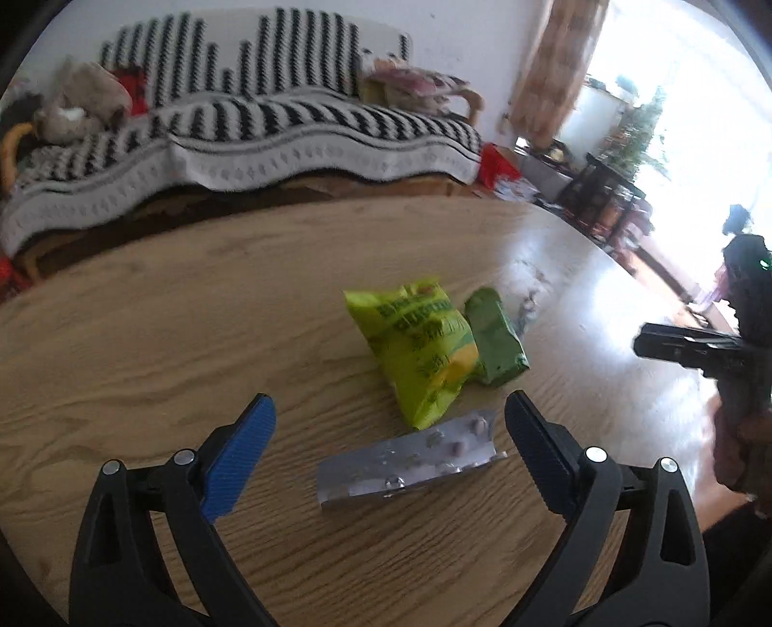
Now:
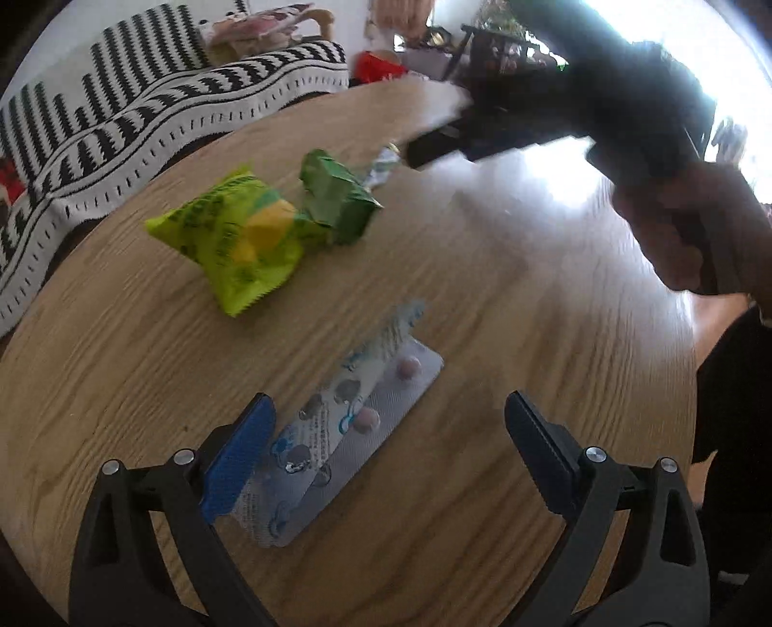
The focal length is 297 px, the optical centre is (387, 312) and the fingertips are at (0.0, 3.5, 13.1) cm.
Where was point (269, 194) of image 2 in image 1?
[468, 333]
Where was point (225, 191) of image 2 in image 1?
[439, 314]
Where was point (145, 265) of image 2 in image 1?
[299, 308]
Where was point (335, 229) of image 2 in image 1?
[494, 376]
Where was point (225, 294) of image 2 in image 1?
[414, 409]
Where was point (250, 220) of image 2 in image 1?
[454, 354]
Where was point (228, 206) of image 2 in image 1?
[443, 334]
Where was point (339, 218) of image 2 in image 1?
[503, 371]
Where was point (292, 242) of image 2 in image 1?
[465, 377]
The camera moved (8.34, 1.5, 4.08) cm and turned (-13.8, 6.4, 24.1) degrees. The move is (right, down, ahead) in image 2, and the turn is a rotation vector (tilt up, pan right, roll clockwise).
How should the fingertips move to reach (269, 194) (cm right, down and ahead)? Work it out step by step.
Match in image 1: (468, 333)
Lens distortion: too large to triangulate
Depth by eye ≈ 13.7 cm
Right of the camera ≈ -6.2 cm
Down from the camera ≈ -6.1 cm
Offset = (right, down, depth) − fingertips = (-6.2, -6.1, 13.7) − (0.0, 3.5, 13.1) = (-6.2, -9.6, 0.6) cm
Between the fingers? no
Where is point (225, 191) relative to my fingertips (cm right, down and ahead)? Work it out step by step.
Match in image 1: (439, 314)
Lens distortion: too large to triangulate
Depth by eye ≈ 12.6 cm
Right of the camera ≈ -8.3 cm
Down from the camera ≈ -6.2 cm
Offset = (right, down, depth) − fingertips = (-8.3, -6.2, 12.6) − (0.0, 3.5, 13.1) = (-8.3, -9.7, -0.5) cm
Between the fingers? no
